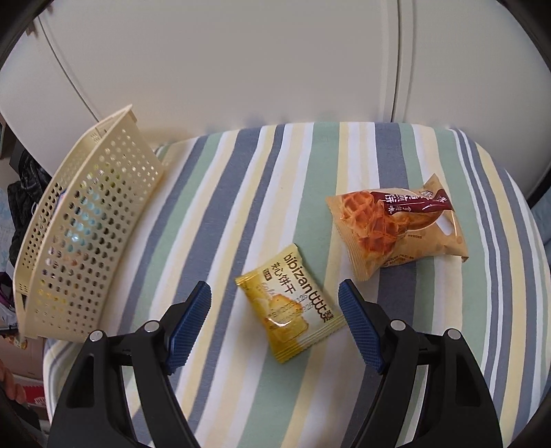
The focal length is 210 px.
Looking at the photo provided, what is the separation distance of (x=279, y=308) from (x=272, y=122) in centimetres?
21.2

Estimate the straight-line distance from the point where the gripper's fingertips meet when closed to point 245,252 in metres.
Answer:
0.053

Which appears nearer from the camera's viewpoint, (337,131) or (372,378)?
(372,378)

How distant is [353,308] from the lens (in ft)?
0.291

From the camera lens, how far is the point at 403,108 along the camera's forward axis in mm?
185

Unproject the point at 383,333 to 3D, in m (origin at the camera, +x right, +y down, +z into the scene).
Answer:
(0.043, 0.041, 0.068)

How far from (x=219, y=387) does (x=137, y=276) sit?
138 mm

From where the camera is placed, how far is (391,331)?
0.065m

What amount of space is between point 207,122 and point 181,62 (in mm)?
94

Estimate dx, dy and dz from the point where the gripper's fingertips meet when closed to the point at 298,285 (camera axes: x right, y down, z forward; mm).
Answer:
(15, 3, 11)

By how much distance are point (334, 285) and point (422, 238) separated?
73 millimetres

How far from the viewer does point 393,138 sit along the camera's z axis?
0.194 meters

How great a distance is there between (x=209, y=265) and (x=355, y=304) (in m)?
0.127

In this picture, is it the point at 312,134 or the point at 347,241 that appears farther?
the point at 312,134

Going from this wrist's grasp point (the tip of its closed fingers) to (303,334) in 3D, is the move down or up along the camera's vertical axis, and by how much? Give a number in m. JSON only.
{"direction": "down", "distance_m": 0.034}

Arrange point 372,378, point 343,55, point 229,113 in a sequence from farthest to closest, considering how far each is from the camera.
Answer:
point 229,113, point 343,55, point 372,378

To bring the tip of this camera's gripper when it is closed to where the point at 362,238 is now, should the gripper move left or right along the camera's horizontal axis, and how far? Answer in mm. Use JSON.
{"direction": "right", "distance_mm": 56}

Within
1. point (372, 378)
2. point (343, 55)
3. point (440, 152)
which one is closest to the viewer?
point (372, 378)

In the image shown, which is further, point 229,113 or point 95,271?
point 229,113

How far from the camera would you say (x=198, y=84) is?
19.7 centimetres

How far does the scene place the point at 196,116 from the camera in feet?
0.791

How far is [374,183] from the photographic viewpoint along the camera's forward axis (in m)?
0.178

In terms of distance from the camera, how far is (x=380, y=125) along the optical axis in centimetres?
20.4

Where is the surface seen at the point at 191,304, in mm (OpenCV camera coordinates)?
(-37, 35, 86)

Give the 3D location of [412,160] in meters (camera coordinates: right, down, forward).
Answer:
(0.144, -0.070, 0.180)

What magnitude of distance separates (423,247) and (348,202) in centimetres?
6.5

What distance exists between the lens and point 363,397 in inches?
3.97
